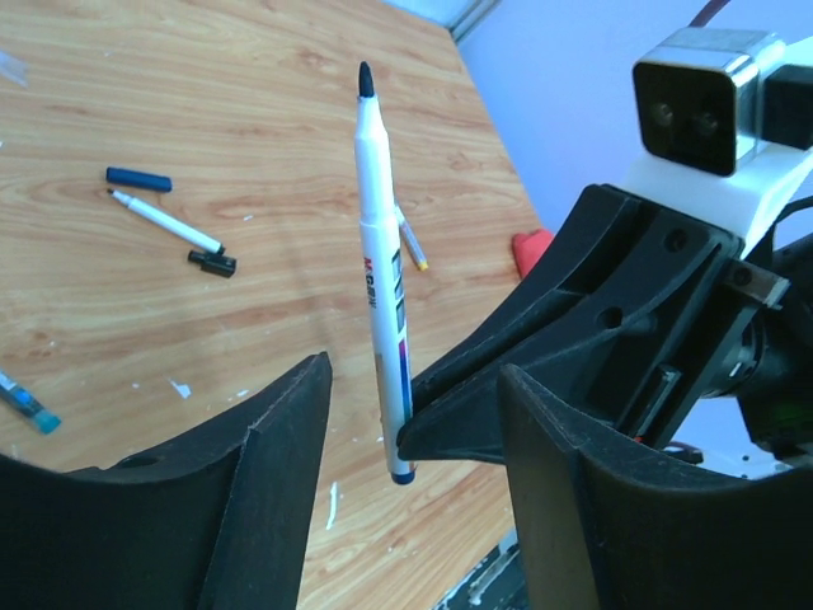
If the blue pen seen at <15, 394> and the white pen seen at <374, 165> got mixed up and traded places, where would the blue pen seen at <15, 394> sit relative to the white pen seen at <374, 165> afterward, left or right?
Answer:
right
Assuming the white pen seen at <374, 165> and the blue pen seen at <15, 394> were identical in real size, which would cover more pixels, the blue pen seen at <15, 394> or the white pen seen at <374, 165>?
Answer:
the white pen
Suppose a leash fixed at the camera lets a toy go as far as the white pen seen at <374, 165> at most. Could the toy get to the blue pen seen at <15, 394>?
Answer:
no
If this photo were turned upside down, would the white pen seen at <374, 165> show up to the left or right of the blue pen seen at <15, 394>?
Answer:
left
